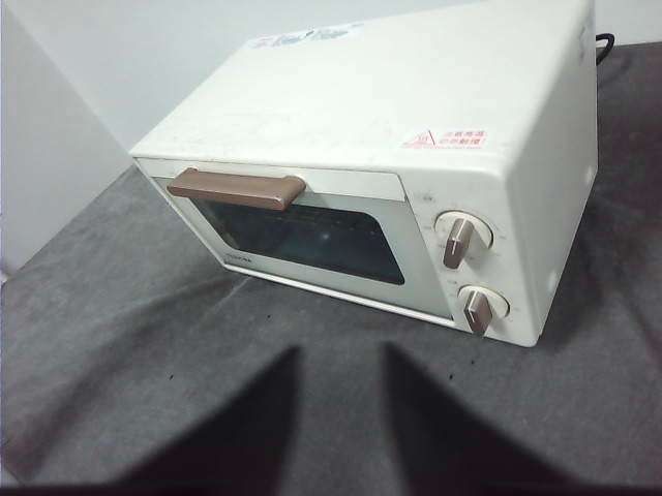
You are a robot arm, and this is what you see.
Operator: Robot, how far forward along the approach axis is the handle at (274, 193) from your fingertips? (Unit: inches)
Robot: 8.4 inches
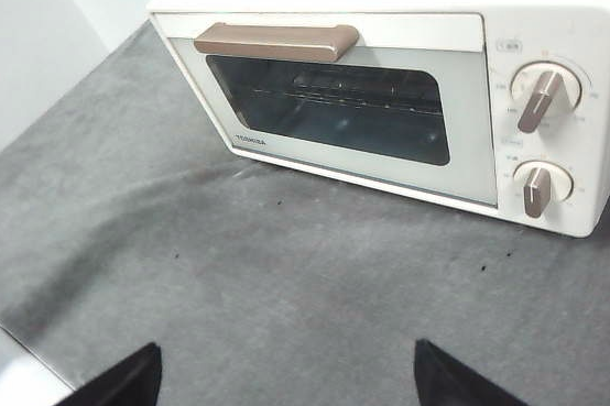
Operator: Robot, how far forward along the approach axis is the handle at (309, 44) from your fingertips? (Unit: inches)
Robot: 9.6 inches
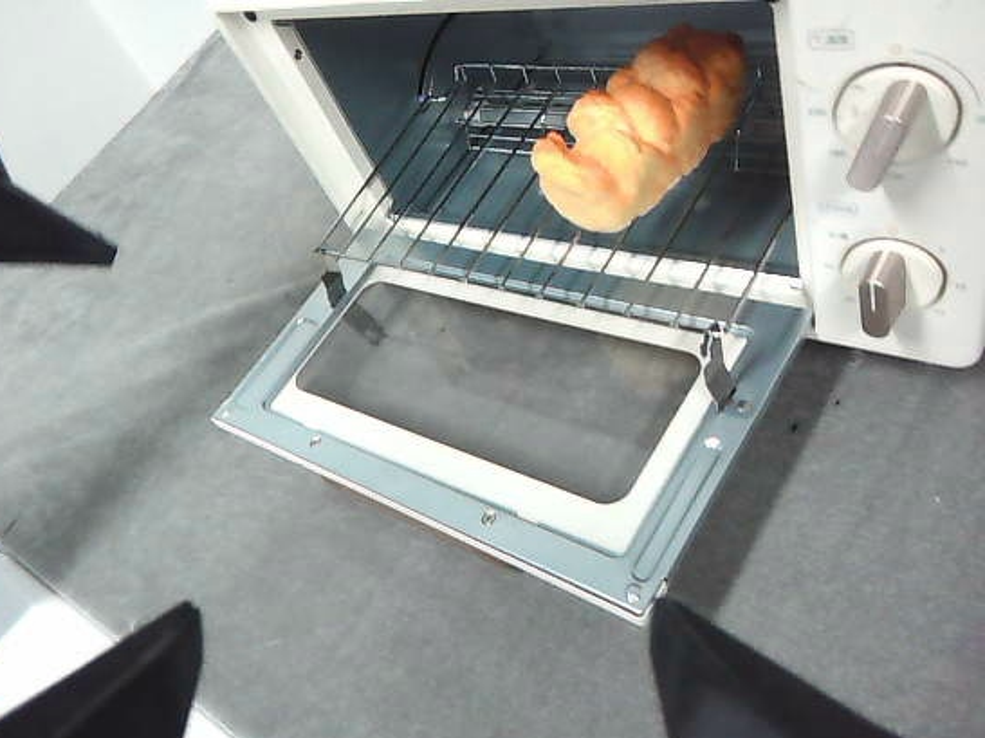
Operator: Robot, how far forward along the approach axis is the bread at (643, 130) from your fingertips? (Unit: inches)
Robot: 11.1 inches
